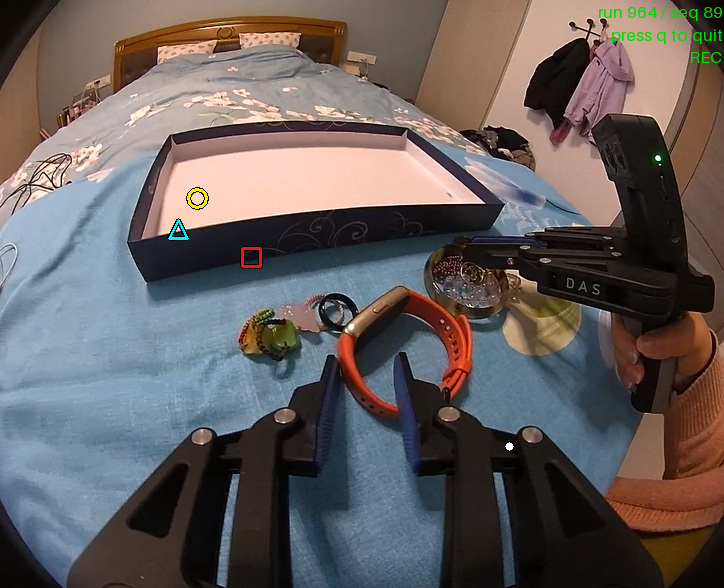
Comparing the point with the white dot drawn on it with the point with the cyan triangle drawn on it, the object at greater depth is the point with the cyan triangle drawn on it.
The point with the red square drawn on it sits 16 centimetres from the camera.
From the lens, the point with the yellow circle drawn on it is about 19 centimetres away.
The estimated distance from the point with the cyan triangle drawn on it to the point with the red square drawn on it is 7 centimetres.
